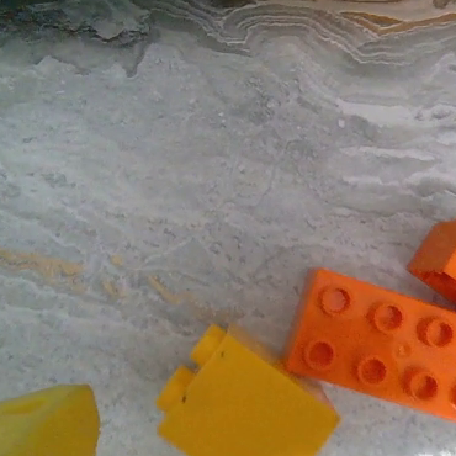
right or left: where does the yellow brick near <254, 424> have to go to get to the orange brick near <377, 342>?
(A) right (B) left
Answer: A
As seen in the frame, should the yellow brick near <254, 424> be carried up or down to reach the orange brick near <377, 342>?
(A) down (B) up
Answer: B
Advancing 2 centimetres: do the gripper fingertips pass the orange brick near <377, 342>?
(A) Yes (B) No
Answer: B
